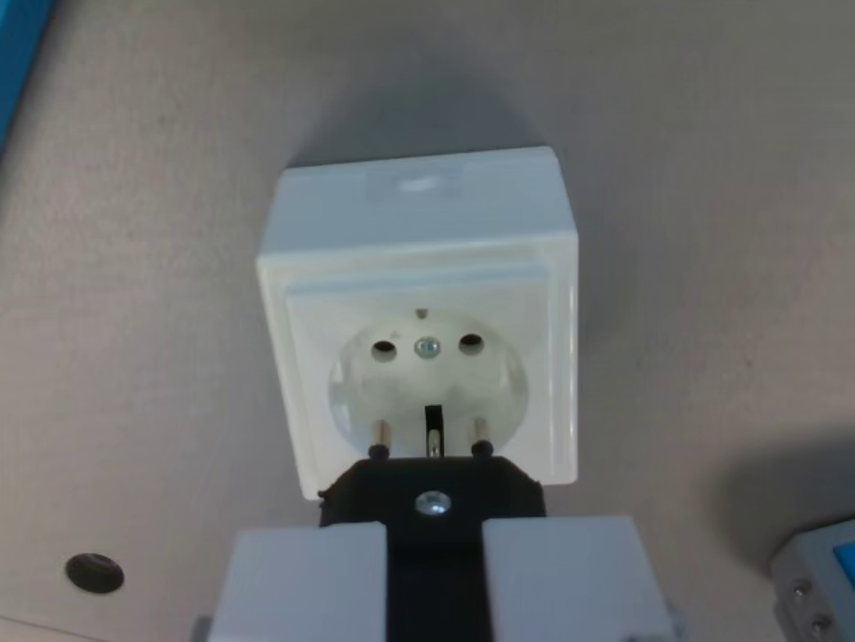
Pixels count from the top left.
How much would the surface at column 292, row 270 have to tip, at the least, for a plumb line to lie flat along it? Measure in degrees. around 67 deg
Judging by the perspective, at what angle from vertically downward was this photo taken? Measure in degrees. around 30 deg
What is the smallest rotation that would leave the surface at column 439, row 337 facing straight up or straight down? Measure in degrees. around 12 deg
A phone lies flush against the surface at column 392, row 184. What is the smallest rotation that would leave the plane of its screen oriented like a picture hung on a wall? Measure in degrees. around 2 deg
